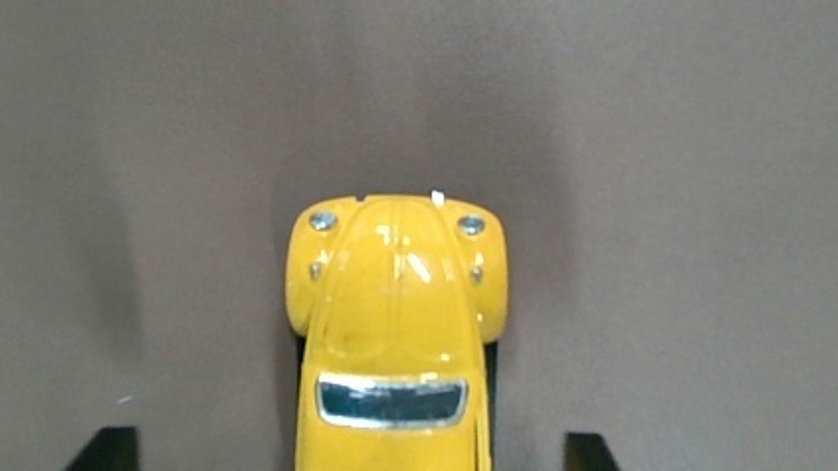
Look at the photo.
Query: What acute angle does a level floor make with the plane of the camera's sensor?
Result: About 10 deg
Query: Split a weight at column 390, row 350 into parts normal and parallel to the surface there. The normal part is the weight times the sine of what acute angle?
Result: About 76 deg
